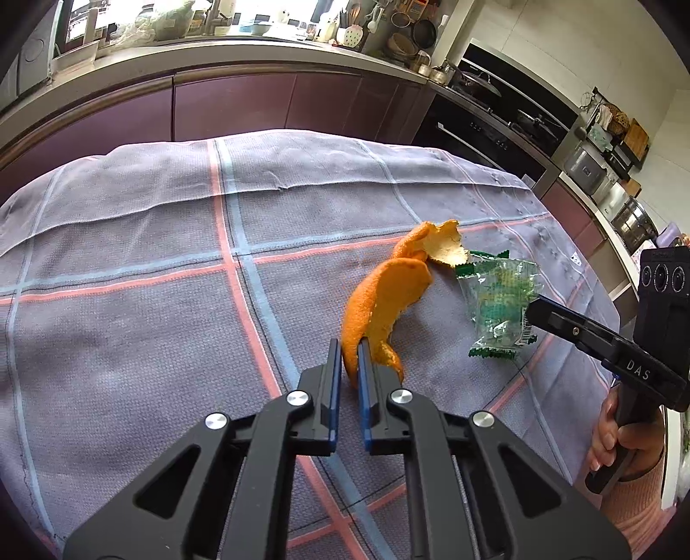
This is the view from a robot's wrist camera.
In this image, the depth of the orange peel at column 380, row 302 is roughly 5 inches.
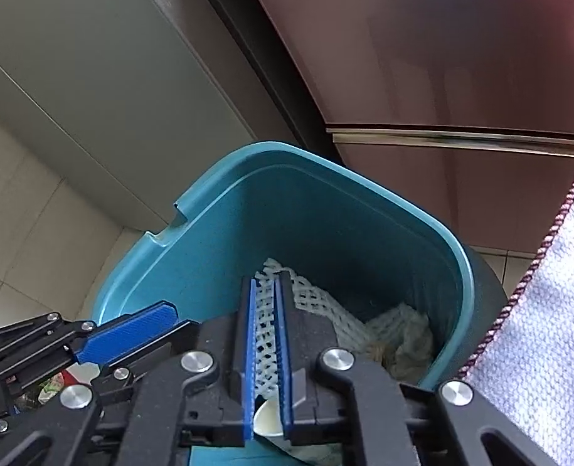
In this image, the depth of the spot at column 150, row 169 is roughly 30 inches.
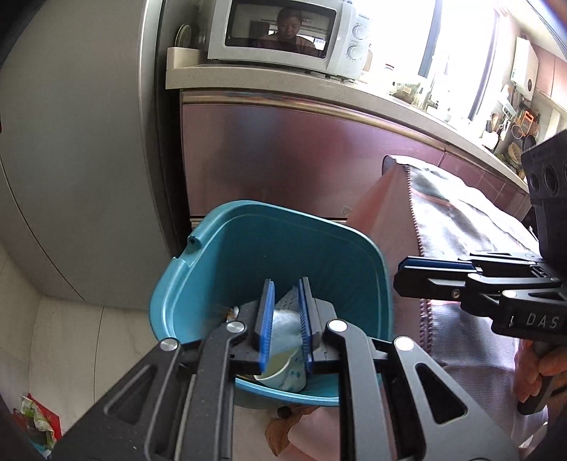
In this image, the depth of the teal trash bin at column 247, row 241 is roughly 10 inches.
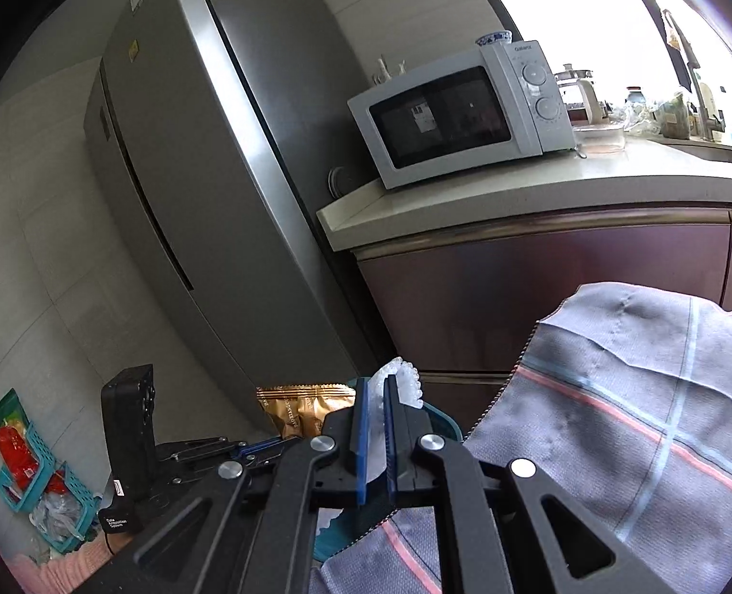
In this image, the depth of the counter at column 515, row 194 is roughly 14 inches.
